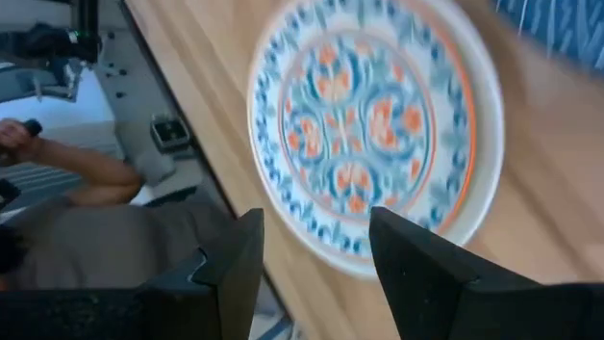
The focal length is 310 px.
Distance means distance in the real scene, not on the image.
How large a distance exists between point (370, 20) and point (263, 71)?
11.3cm

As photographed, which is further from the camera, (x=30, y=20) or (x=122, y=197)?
(x=122, y=197)

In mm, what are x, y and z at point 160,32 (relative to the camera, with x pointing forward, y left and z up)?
(468, 215, 208)

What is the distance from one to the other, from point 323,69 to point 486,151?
5.31 inches

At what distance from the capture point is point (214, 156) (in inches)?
17.30

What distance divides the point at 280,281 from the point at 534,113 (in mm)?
320

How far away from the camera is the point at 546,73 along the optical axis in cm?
15.9

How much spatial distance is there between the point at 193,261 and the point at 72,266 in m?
0.74

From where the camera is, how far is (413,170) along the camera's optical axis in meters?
0.22

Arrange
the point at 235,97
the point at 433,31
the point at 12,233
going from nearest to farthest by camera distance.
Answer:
the point at 433,31, the point at 235,97, the point at 12,233

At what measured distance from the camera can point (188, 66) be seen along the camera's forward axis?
0.43 meters

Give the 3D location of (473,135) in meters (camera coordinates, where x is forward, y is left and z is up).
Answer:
(0.179, -0.098, 0.020)

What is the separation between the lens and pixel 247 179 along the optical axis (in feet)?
1.29

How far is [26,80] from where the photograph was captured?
281.0cm

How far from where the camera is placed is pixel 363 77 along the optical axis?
0.749 ft

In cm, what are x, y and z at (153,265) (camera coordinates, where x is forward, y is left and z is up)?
(67.6, 32.3, -20.7)

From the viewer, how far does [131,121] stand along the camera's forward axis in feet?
11.08

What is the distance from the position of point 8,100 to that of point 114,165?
300.7 cm

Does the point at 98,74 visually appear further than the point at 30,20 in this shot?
Yes

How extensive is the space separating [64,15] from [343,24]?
2.534ft

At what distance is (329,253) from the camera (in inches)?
11.18

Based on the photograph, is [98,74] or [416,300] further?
[98,74]

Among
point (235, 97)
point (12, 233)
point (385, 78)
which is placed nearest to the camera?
point (385, 78)
